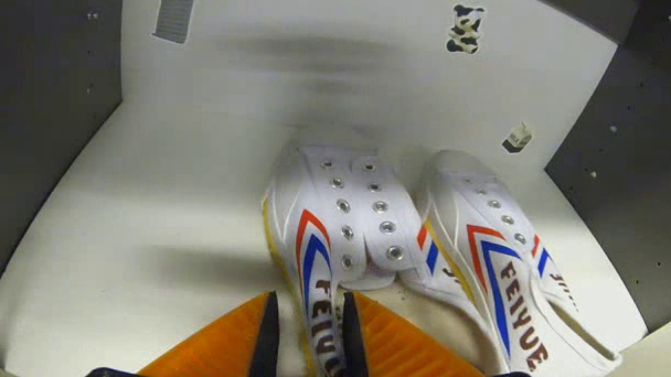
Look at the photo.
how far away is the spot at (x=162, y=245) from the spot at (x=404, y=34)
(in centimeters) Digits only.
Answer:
25.9
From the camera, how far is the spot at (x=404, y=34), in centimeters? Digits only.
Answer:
26.9
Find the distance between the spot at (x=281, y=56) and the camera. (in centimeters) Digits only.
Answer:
27.3
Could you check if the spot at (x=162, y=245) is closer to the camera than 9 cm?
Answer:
No.
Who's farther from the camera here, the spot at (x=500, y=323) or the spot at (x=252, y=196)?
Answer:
spot at (x=252, y=196)
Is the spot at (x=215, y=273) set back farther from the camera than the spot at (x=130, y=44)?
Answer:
No.
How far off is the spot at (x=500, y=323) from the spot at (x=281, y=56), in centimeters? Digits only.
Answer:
27.1
